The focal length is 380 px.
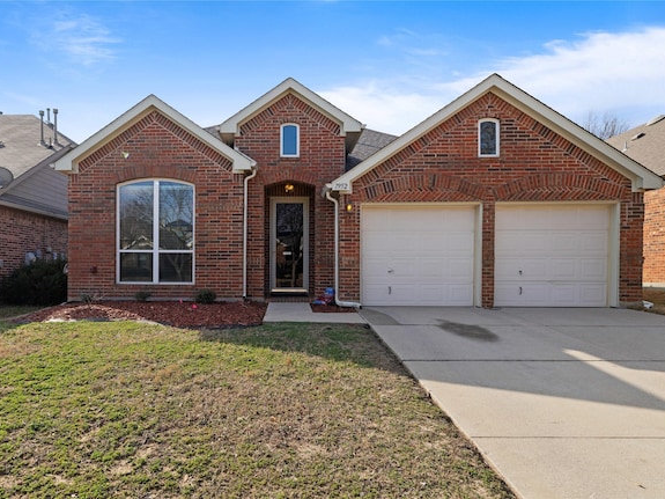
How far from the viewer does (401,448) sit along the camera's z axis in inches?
113

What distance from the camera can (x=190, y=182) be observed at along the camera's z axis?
8.80m

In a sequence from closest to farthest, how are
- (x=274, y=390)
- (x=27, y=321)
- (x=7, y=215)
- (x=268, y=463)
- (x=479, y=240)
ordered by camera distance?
(x=268, y=463)
(x=274, y=390)
(x=27, y=321)
(x=479, y=240)
(x=7, y=215)

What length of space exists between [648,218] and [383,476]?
1438 cm

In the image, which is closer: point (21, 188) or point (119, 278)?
point (119, 278)

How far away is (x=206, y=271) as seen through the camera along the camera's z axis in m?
8.83

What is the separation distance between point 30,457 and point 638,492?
4144 millimetres

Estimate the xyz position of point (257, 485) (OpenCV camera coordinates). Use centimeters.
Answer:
(-49, 153, 244)

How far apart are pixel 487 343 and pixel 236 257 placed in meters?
5.68

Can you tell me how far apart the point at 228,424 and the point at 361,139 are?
1153cm

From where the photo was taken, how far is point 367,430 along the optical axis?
10.3ft

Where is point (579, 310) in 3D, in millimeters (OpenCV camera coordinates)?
(5493, 1360, 8417)

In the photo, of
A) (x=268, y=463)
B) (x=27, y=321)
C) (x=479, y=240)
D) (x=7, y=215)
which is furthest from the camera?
(x=7, y=215)

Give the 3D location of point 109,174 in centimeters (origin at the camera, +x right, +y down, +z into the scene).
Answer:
(-524, -176, 884)

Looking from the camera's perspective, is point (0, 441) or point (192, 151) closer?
point (0, 441)

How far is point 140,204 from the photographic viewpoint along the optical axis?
8.90 meters

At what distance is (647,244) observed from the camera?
1253 centimetres

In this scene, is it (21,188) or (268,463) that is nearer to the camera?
(268,463)

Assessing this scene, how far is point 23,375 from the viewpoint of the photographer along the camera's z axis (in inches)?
167

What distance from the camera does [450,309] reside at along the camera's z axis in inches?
332

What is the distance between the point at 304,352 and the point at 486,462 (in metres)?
2.86

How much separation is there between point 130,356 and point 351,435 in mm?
3348

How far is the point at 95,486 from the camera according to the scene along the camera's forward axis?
2.44m
